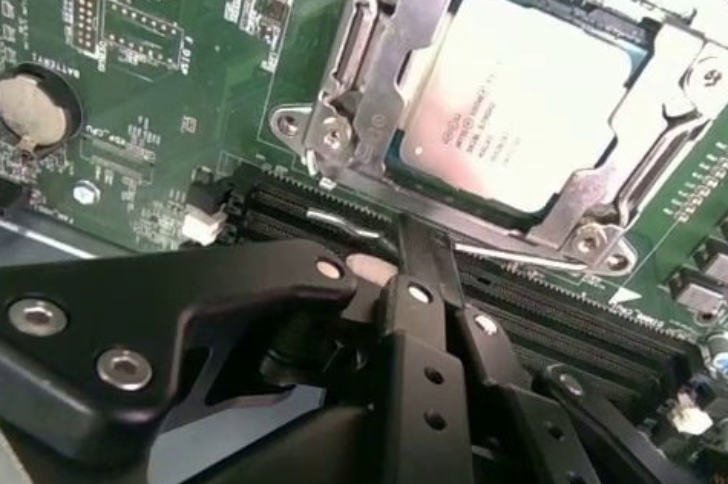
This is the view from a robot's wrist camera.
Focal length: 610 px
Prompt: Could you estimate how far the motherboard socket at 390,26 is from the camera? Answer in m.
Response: 0.131 metres from the camera.

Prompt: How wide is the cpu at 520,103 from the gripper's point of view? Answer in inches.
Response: My estimate is 1.7 inches.

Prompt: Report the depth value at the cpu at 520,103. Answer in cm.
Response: Its depth is about 13.5 centimetres.

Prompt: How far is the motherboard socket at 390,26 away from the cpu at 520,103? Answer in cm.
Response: About 3.3 centimetres, straight-line.

